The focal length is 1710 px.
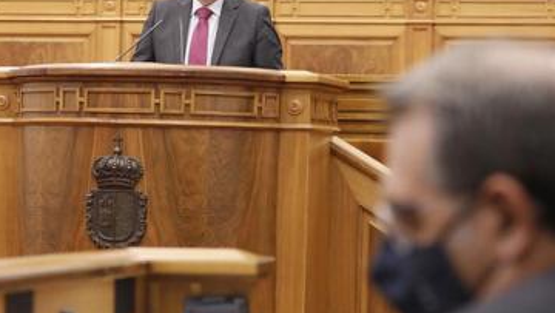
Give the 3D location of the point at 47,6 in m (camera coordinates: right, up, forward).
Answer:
(-1.22, 0.79, 9.06)

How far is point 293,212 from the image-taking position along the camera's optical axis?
5.52 m

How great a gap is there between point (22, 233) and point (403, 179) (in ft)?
13.7

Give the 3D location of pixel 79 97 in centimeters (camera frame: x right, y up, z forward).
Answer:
(-64, 19, 550)

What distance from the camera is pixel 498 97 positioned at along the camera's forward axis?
140 cm

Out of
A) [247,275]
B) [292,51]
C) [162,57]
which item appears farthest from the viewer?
[292,51]

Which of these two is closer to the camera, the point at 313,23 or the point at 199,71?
the point at 199,71

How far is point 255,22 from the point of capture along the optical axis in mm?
6457

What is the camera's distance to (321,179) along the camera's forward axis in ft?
19.1

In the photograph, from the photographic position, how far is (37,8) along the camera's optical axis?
9.07m

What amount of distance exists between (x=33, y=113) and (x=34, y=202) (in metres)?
0.30

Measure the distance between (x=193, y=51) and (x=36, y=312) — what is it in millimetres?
3351

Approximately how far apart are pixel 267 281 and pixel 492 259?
407 cm

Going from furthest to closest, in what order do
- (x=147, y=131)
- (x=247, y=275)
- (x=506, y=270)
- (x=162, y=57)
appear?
1. (x=162, y=57)
2. (x=147, y=131)
3. (x=247, y=275)
4. (x=506, y=270)

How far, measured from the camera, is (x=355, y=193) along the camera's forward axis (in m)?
6.01

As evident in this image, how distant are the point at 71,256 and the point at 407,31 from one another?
16.7 feet

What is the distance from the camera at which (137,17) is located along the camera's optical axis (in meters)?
8.84

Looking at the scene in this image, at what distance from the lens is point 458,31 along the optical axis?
8540 millimetres

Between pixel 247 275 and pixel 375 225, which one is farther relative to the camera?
pixel 375 225

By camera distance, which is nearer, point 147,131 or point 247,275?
point 247,275

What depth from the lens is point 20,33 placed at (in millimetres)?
9102

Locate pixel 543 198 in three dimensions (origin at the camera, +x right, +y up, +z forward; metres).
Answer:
(0.22, -0.03, 1.41)

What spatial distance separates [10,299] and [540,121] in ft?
6.18
